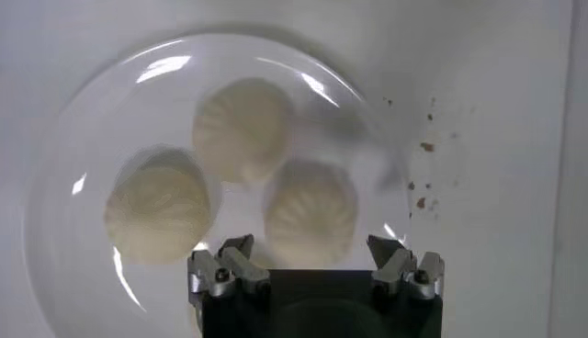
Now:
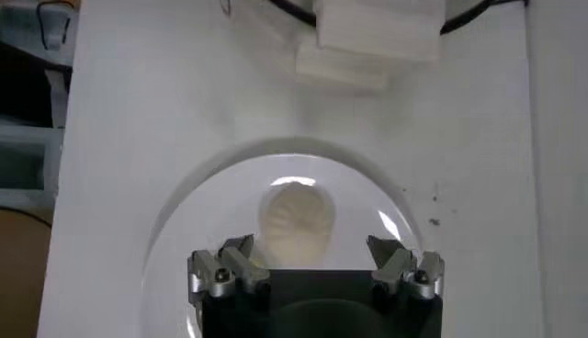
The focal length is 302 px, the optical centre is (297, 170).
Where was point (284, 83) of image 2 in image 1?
out of view
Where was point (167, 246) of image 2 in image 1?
[65, 149]
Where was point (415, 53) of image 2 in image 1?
out of view
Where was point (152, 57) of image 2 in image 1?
out of view
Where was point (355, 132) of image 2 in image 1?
[330, 21]
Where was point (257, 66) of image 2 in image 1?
out of view
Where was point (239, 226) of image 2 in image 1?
[166, 132]
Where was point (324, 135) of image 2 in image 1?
[288, 22]
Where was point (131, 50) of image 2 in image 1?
out of view
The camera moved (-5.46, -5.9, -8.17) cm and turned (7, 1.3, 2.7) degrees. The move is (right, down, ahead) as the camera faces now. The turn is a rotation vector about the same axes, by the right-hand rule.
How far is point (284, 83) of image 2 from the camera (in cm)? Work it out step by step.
In image 1: out of view, so can't triangulate
Depth by eye ≈ 37.6 cm
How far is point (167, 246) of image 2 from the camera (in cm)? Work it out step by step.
In image 1: (65, 149)
Lens distortion: small
With the camera's turn undone = (65, 149) rotated by (-7, -1.3, -2.7) degrees = (54, 197)
Disparity in x = 54 - 167 = -113 px
Pixels from centre = 54 - 297 = -243 px
Depth = (focal length * move right - pixels from centre * move ahead) / disparity = (302 * (-5.46) - (-243) * (-8.17)) / (-113) = (-1648.92 - 1985.31) / (-113) = -3634.23 / (-113) = 32.2 cm
